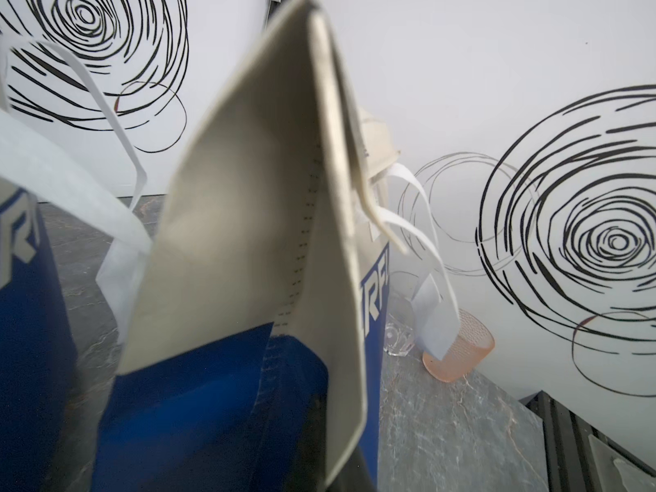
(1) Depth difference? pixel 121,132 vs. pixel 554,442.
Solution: 10.4 cm more distance.
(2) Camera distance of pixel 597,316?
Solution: It's roughly 39.1 cm from the lens.
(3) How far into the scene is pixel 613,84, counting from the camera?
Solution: I'd say 34.1 cm.
